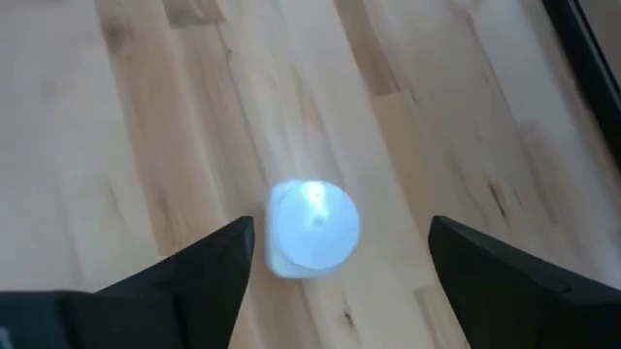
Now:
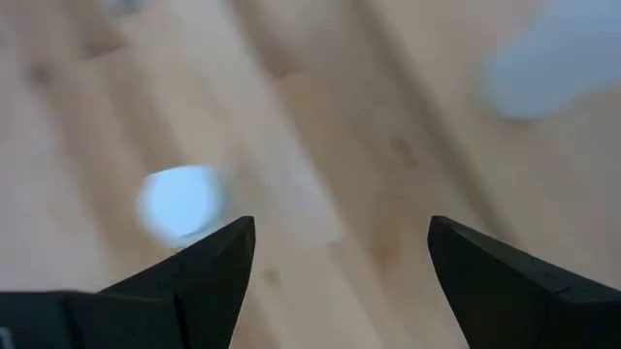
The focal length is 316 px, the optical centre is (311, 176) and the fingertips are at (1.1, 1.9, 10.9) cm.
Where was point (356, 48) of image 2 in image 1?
[460, 77]
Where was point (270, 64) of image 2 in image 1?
[371, 75]
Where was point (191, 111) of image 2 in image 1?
[283, 110]
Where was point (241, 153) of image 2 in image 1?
[333, 168]
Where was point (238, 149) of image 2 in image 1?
[330, 163]
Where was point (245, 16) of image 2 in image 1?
[352, 19]
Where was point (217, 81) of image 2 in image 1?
[315, 82]
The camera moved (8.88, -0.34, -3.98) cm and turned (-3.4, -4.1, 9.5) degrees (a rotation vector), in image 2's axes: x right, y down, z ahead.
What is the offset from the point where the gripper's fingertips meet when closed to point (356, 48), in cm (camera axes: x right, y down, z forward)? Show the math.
Same point in image 1: (460, 77)
Lens distortion: small
With the camera's turn undone = (460, 77) rotated by (3.4, 4.1, -9.5) degrees = (471, 25)
Shift in x = 471 - 356 = 115 px
Pixels from centre = 471 - 311 = 160 px
Depth = (focal length × move right - pixels from centre × move ahead) / shift = (316 × 8.88 - 160 × (-3.98)) / 115 = (2806.08 - (-636.8)) / 115 = 3442.88 / 115 = 29.9 cm
Right of the camera = (x - centre x) × depth / focal length = (356 - 311) × 29.9 / 316 = 4.3 cm
Down from the camera = (y - centre y) × depth / focal length = (48 - 176) × 29.9 / 316 = -12.1 cm
Offset = (right, down, depth) - fingertips = (4.3, -12.1, 29.9) - (1.1, 1.9, 10.9) = (3.2, -14.0, 19.0) cm
Between the fingers? no
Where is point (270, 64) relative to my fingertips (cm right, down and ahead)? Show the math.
Same point in image 1: (371, 75)
Lens distortion: small
With the camera's turn undone = (371, 75) rotated by (3.4, 4.1, -9.5) degrees = (376, 41)
Shift in x = 376 - 270 = 106 px
Pixels from centre = 376 - 311 = 65 px
Depth = (focal length × move right - pixels from centre × move ahead) / shift = (316 × 8.88 - 65 × (-3.98)) / 106 = (2806.08 - (-258.7)) / 106 = 3064.78 / 106 = 28.9 cm
Right of the camera = (x - centre x) × depth / focal length = (270 - 311) × 28.9 / 316 = -3.7 cm
Down from the camera = (y - centre y) × depth / focal length = (64 - 176) × 28.9 / 316 = -10.2 cm
Offset = (right, down, depth) - fingertips = (-3.7, -10.2, 28.9) - (1.1, 1.9, 10.9) = (-4.8, -12.1, 18.0) cm
Between the fingers? no
